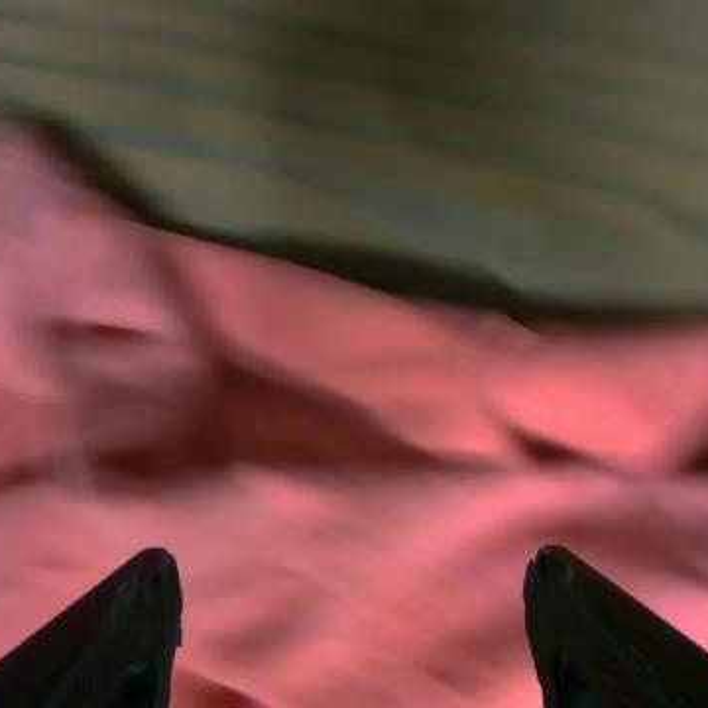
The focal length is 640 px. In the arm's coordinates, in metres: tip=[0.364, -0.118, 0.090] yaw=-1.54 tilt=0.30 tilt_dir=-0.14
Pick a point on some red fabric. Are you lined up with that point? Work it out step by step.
Red fabric: pixel (168, 394)
Spot straight below the gripper: (334, 415)
Error right in the picture ≈ -0.049 m
Error up in the picture ≈ 0.007 m
Picture right, in the arm's axes = (cos(yaw), sin(yaw)) = (cos(-1.54), sin(-1.54)) = (0.031, -1.000)
Picture up, in the arm's axes = (-sin(yaw), cos(yaw)) = (1.000, 0.031)
Move = error right * picture right + error up * picture up = -0.049 * (0.031, -1.000) + 0.007 * (1.000, 0.031) = (0.005, 0.049) m
Target = tip + move = (0.364, -0.118) + (0.005, 0.049) = (0.369, -0.069) m
Length of the move = sqrt(0.005^2 + 0.049^2) = 0.049 m
Lined up (within 0.02 m)? 0.049 >= 0.02, so no
